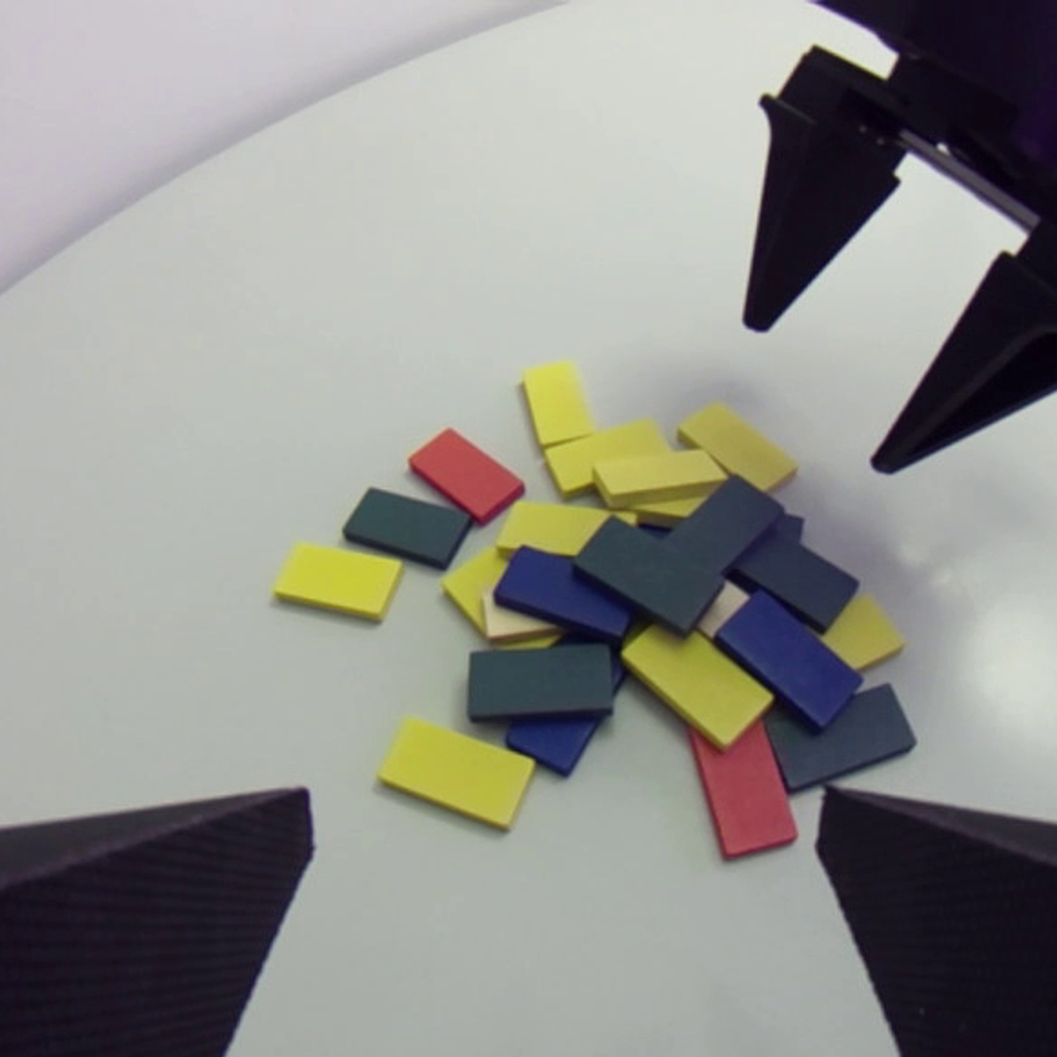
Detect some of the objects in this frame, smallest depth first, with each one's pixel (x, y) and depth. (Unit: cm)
- red block: [746, 795], 22.0 cm
- yellow block: [475, 777], 23.1 cm
- yellow block: [690, 674], 23.5 cm
- blue block: [763, 635], 23.5 cm
- yellow block: [863, 635], 24.2 cm
- blue block: [810, 586], 24.7 cm
- blue block: [535, 583], 25.1 cm
- blue block: [735, 515], 25.6 cm
- yellow block: [466, 584], 26.5 cm
- yellow block: [553, 528], 26.7 cm
- yellow block: [637, 483], 27.0 cm
- yellow block: [352, 583], 27.1 cm
- yellow block: [572, 464], 28.8 cm
- yellow block: [715, 430], 29.2 cm
- red block: [450, 463], 29.5 cm
- yellow block: [559, 412], 30.3 cm

